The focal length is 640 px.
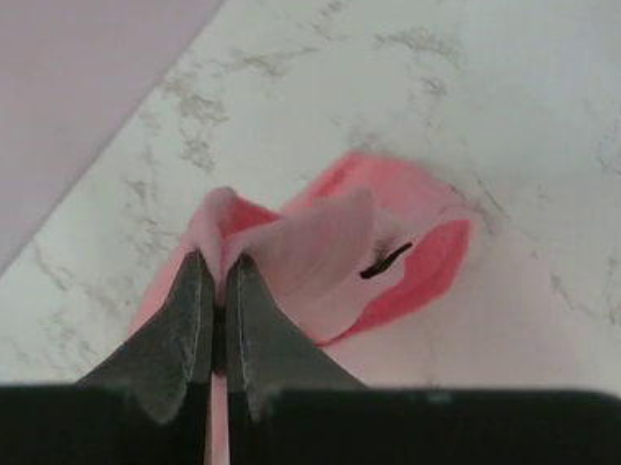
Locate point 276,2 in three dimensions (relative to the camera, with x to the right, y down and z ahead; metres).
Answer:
(-0.030, -0.207, 0.564)

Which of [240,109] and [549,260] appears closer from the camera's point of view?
[549,260]

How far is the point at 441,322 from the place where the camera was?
427mm

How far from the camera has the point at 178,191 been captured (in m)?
0.592

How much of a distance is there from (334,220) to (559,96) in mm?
270

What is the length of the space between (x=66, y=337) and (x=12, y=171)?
0.600 feet

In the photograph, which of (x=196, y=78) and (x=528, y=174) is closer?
(x=528, y=174)

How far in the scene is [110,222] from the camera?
0.642 metres

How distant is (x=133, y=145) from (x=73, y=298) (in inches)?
6.80

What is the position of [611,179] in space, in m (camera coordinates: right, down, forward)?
(0.170, -0.031, 0.385)

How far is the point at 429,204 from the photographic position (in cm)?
42.9

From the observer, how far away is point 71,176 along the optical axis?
684mm

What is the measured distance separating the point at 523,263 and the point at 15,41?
1.459 feet

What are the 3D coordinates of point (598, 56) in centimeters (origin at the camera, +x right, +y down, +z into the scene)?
(17.3, -10.6, 40.1)

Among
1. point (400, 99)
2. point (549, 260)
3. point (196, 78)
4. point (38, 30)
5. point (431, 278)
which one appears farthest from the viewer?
point (196, 78)

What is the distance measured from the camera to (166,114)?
2.046 ft

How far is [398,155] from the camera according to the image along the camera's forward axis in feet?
1.526

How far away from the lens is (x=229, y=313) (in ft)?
0.356

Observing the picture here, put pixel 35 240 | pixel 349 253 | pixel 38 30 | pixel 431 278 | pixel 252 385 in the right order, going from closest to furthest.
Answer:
pixel 252 385 < pixel 349 253 < pixel 431 278 < pixel 38 30 < pixel 35 240

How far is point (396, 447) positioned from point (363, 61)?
0.488m

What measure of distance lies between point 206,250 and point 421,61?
0.366 m

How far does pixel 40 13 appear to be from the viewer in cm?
52.0

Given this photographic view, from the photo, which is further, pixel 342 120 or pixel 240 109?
pixel 240 109
